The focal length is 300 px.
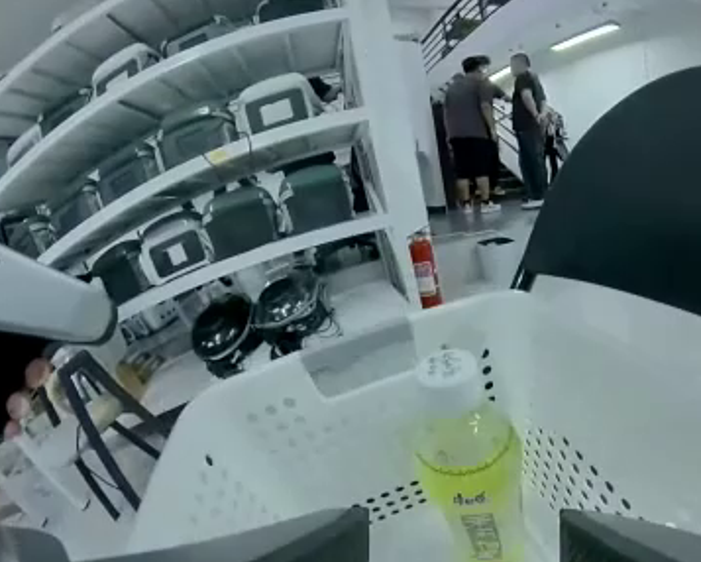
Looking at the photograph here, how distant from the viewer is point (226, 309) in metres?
1.535

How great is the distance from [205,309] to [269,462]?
1.521 meters

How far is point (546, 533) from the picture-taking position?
155 mm

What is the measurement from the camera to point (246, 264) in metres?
1.282

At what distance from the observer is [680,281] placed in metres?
0.111

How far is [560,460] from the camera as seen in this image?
151mm

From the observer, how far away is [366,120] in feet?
3.895

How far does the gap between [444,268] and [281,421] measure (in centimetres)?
187.9

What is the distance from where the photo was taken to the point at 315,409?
21.0 cm

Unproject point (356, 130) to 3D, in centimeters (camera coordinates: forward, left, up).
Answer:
(143.9, 0.3, 70.2)

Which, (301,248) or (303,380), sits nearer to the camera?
(303,380)

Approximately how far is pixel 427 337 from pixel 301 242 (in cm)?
112.8

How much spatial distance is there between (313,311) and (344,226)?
40.6 cm

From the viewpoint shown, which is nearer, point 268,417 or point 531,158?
point 268,417

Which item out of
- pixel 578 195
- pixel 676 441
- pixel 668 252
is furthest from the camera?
pixel 578 195

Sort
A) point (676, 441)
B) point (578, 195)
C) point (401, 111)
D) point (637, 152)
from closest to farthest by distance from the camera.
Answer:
point (676, 441) → point (637, 152) → point (578, 195) → point (401, 111)

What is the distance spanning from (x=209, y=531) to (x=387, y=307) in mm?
1365

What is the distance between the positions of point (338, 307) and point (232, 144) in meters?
0.914

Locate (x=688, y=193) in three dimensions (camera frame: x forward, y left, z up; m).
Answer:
(0.111, -0.193, 0.074)

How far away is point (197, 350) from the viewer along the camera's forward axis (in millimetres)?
1441

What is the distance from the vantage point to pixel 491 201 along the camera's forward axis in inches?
121.31

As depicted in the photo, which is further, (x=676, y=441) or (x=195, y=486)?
(x=195, y=486)

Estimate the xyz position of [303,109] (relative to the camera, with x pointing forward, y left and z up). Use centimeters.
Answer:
(122.1, 21.4, 67.6)
